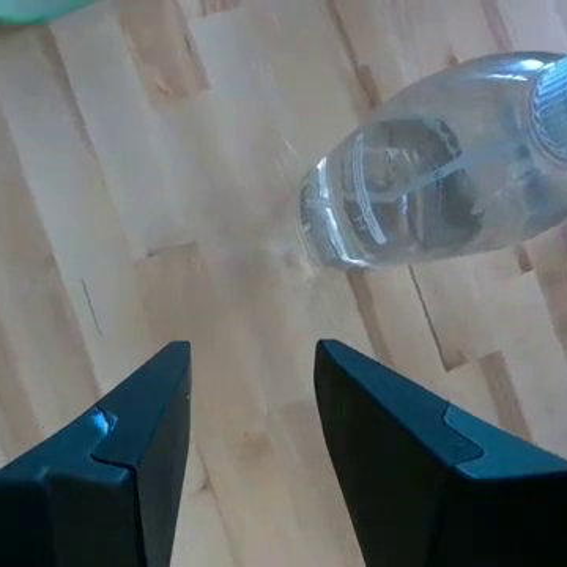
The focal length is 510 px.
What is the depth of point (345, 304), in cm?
34.7
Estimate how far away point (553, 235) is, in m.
0.36
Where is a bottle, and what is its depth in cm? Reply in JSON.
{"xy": [457, 174], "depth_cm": 18.0}
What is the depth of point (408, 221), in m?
0.21
